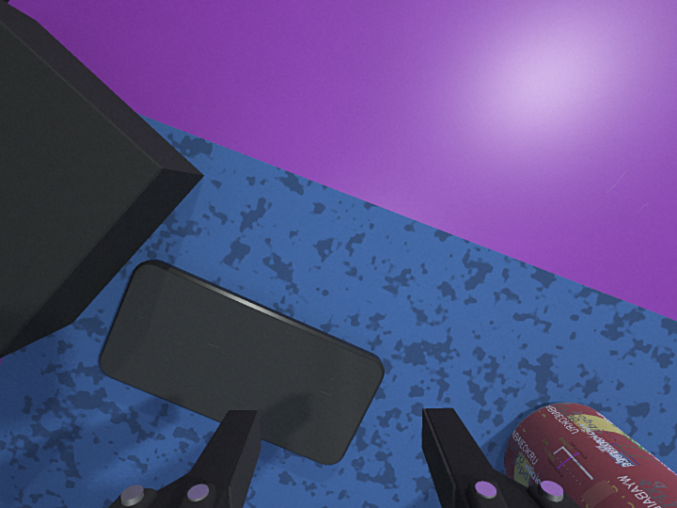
- which is deeper the phone at pixel [240, 361] or the box at pixel [70, 182]
- The phone is further.
- which is deeper point [393, 425] or point [146, 14]
- Point [393, 425] is further.
- What depth would a depth sensor at the camera report for point [43, 28]? A rough figure will do.
- Approximately 7 inches.
- How far away from the viewer does point [413, 5] sit? A rough figure will do.
- Roughly 7 inches.
- What distance separates point [638, 38] from the camera? A rough figure will do.
- The camera is 8 inches from point [638, 38].
- what is distance of point [458, 224] to the camera
A rough figure will do.
- Maybe 8 inches.
- What distance separates point [345, 106] from the camera? A rough figure will do.
- Its depth is about 8 inches.
- Quick check: how far is the box at pixel [70, 182] from the phone at pixel [240, 361]? A rough figure will do.
- About 4 inches, straight-line.
